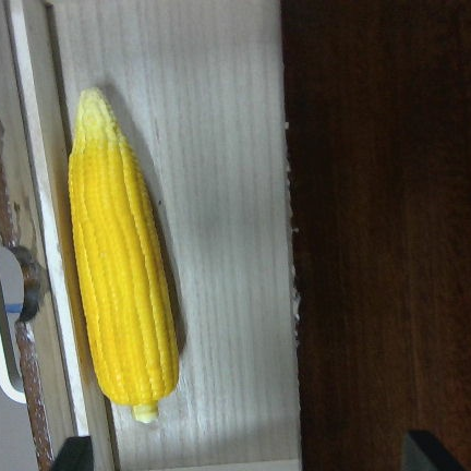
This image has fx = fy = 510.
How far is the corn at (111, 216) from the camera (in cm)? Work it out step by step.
Actual size ≈ 20.1 cm
Endpoints: (90, 89), (146, 422)
Apparent size = √((146 − 90)² + (422 − 89)²) = 338 px
Distance = focal length × actual size / apparent size = 510 × 20.1 / 338 = 30.3 cm
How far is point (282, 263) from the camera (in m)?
0.312
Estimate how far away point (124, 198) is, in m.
0.276
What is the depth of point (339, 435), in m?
0.239
